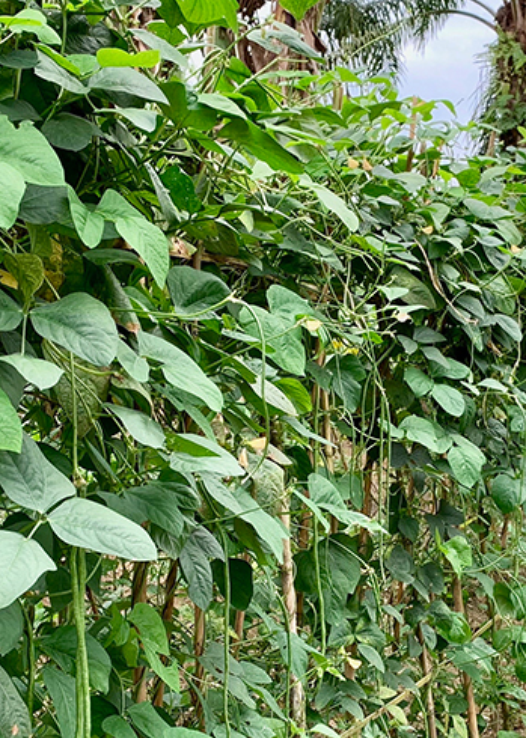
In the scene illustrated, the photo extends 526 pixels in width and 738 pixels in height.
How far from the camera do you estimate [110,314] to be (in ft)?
3.46

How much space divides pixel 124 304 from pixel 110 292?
0.02 meters

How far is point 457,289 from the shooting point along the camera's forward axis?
86.3 inches

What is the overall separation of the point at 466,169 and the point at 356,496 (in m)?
0.69

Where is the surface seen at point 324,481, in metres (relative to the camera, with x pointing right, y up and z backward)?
(0.09, -0.17, -1.54)

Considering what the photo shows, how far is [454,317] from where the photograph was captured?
221cm

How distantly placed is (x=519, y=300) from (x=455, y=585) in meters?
0.68

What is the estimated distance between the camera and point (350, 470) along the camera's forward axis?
2028 mm

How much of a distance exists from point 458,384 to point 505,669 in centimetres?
96

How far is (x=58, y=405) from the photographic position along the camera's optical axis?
1114 mm

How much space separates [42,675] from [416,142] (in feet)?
5.24

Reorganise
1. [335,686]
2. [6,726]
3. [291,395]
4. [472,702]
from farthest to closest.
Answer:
[472,702] > [335,686] > [291,395] > [6,726]

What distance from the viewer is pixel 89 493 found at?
1.11 meters

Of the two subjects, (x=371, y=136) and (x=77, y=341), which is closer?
(x=77, y=341)

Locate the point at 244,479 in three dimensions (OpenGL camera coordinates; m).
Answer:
(-0.02, -0.14, -1.35)

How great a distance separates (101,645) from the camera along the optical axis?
45.1 inches

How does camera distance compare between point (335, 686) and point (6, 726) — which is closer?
point (6, 726)

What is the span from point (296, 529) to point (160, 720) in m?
0.82

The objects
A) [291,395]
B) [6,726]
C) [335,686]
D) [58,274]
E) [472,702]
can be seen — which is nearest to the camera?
[6,726]

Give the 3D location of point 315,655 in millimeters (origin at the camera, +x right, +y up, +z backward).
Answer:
(89, -478, -1703)

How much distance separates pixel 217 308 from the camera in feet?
4.26

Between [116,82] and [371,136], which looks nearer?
[116,82]

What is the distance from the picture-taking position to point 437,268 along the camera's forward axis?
2.18m
